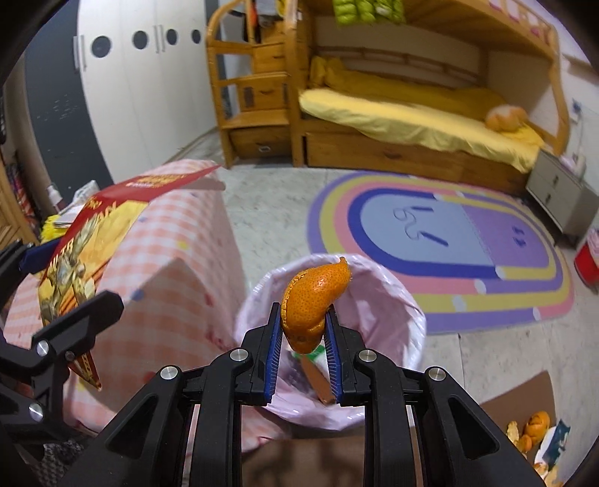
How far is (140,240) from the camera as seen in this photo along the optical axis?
0.740 ft

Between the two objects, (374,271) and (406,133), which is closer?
(374,271)

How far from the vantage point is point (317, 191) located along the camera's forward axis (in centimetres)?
105.8

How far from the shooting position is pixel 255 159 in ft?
4.573

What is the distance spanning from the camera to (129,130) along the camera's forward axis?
101.8 centimetres

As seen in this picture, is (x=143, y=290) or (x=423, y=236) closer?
(x=143, y=290)

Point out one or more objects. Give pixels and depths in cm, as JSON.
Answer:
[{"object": "striped oval rug", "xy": [442, 247], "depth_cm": 77.0}, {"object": "pink-lined bin", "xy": [404, 336], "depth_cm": 30.3}, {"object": "orange peel", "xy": [311, 300], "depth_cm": 10.6}]

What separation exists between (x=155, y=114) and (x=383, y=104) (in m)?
1.551

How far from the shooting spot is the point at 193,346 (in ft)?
0.584

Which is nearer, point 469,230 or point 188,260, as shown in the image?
point 188,260

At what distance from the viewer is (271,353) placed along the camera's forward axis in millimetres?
81

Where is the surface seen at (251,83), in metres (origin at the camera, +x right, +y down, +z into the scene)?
(-0.337, -1.132, 1.192)

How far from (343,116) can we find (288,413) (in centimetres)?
116.9

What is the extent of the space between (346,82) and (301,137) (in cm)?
101.4

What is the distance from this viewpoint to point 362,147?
3.617 feet

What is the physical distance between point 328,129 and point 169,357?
119.5cm

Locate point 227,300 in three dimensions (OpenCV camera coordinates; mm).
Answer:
(-108, 65, 316)

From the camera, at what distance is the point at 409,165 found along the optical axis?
1116 mm
